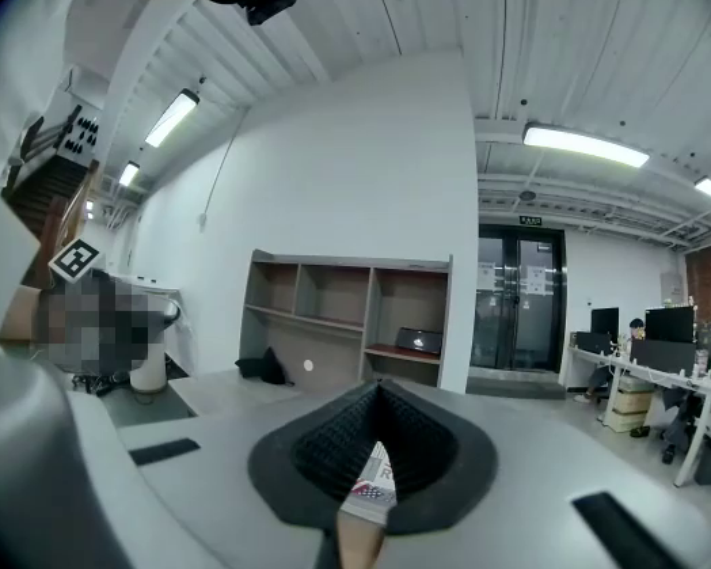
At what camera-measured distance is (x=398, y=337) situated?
28.65 inches

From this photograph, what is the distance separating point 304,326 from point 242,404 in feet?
1.332

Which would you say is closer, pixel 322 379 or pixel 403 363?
pixel 403 363

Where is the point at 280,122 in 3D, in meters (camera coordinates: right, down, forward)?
(-0.612, -1.230, 1.313)

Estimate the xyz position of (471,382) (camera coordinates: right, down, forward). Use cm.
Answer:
(175.4, 153.1, 268.5)

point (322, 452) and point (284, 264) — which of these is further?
point (284, 264)

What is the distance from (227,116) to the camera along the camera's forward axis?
1.793 m

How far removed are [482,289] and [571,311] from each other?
5.195 ft

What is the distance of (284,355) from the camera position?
37.56 inches

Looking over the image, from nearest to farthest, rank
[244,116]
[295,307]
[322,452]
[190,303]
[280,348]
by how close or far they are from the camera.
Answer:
[322,452] → [295,307] → [280,348] → [190,303] → [244,116]

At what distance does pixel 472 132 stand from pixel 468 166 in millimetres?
212

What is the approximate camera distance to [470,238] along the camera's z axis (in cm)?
68.0

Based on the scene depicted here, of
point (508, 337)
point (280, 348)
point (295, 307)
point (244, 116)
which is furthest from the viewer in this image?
point (508, 337)

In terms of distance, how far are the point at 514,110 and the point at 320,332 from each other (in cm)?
232.2

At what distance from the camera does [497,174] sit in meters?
1.910

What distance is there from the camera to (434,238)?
73.5 cm

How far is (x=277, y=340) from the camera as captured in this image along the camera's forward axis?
0.981m

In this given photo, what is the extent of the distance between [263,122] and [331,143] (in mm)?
953

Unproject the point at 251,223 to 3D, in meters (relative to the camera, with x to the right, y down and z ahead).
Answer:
(-0.652, -0.375, 1.204)

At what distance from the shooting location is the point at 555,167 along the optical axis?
1497 millimetres

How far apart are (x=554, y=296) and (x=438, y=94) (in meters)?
3.486

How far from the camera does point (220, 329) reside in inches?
47.66

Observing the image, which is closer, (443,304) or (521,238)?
(443,304)
